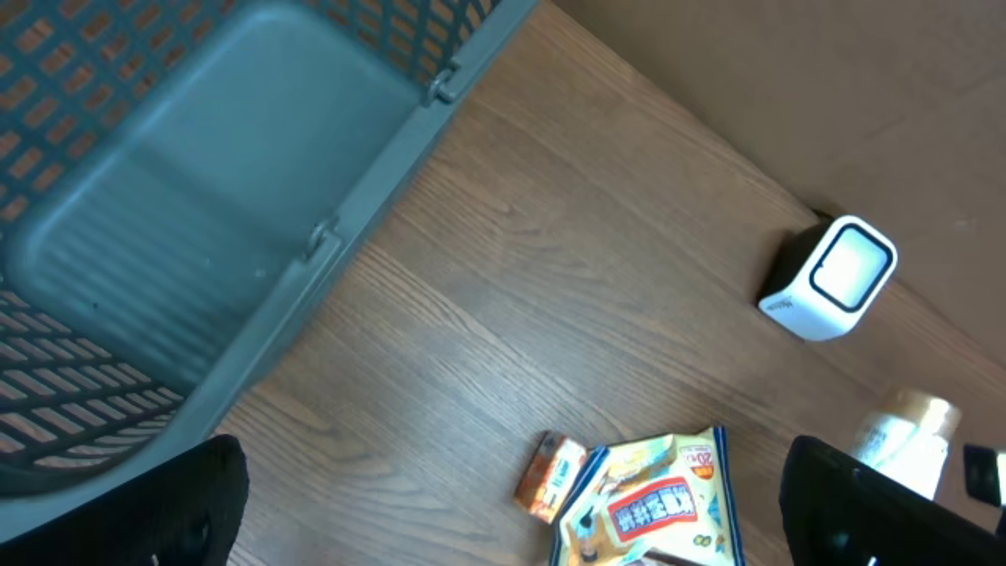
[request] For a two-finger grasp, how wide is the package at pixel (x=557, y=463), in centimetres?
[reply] That'd be about 4.4 cm.
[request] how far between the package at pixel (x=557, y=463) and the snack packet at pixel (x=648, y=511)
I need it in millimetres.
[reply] Roughly 99 mm.
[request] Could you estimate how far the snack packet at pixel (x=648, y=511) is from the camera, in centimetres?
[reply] Close to 48.1 cm.
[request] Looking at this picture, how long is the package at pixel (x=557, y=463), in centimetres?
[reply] It comes to about 7.7 cm.
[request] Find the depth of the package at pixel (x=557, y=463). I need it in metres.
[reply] Roughly 0.480 m.
